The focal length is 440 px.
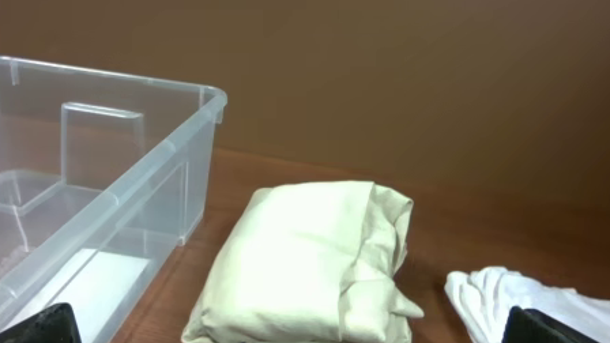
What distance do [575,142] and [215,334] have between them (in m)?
0.529

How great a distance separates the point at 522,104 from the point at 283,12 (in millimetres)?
328

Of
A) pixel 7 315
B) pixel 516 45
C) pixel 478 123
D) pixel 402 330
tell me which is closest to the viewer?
pixel 7 315

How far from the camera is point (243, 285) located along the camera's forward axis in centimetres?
30.1

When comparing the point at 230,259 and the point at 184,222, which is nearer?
the point at 230,259

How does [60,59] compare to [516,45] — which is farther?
[60,59]

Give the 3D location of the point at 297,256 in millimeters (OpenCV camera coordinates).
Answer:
(-6, 63, 328)

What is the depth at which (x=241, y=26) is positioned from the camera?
1.883 feet

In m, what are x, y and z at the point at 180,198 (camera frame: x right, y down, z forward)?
(-0.110, 0.023, 0.390)

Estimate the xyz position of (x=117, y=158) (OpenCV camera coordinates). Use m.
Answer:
(-0.206, -0.014, 0.483)

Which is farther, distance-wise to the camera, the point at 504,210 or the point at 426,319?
the point at 504,210

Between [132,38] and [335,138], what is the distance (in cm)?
31.2

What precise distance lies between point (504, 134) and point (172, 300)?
1.527ft

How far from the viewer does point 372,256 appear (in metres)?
0.366

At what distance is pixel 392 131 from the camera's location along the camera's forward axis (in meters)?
0.609

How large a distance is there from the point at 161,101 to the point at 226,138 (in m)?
0.190

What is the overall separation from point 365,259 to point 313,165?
0.971ft

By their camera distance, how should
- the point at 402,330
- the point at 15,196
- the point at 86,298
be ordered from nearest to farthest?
the point at 402,330, the point at 86,298, the point at 15,196

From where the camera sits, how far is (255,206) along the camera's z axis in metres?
0.402

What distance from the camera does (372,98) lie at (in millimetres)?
593

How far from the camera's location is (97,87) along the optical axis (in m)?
0.464

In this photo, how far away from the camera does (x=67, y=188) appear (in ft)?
1.631

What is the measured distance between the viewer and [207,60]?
601 millimetres
